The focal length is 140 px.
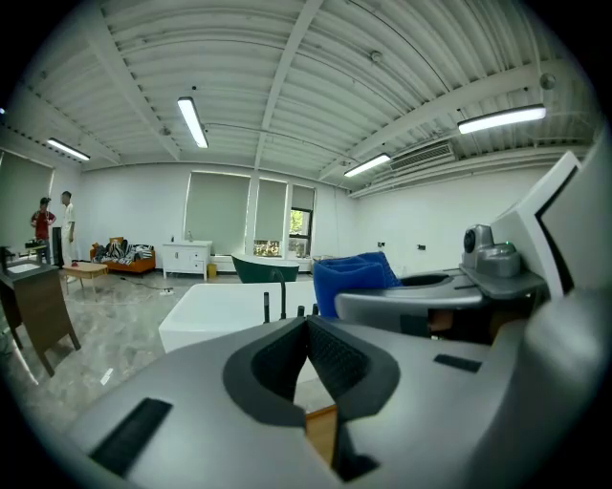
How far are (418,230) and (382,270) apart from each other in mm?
3709

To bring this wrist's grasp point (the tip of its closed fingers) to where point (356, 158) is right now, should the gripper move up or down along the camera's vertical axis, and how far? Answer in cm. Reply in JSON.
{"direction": "up", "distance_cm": 183.2}

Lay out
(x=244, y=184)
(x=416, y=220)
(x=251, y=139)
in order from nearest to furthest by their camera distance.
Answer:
(x=251, y=139), (x=416, y=220), (x=244, y=184)

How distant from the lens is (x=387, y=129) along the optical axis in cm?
169.7

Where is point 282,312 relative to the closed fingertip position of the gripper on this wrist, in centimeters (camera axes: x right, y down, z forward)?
(-13.4, 32.9, 66.9)

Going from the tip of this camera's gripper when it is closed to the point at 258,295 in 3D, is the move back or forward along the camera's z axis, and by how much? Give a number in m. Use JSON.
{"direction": "forward", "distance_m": 0.996}

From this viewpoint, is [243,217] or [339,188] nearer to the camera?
[243,217]

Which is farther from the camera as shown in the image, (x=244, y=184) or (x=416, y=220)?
(x=244, y=184)

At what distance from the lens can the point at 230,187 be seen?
3279 millimetres

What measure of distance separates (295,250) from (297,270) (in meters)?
1.687

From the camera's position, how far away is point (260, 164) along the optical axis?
3223mm

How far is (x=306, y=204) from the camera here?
13.712 feet

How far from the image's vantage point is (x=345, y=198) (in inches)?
178.47

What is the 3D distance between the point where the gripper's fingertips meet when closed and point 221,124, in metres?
2.812

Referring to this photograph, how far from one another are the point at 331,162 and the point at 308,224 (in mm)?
1865

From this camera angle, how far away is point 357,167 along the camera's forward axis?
106.53 inches

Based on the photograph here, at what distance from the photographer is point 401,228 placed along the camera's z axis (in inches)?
126.55

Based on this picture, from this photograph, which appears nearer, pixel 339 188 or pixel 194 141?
pixel 194 141

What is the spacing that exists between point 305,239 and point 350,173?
225.6cm

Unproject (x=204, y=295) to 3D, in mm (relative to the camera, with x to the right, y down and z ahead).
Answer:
(-774, 384, 955)

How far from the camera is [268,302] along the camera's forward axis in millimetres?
727

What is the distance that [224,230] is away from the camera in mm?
3347

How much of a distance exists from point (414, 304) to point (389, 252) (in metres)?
4.065

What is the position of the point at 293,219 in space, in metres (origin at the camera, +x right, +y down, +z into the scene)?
(-0.336, -0.773, 4.117)

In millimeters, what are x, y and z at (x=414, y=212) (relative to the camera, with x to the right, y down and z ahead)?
(2569, -787, 2878)

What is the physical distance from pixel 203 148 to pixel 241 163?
37.35 inches

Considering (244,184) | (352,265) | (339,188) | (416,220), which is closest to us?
(352,265)
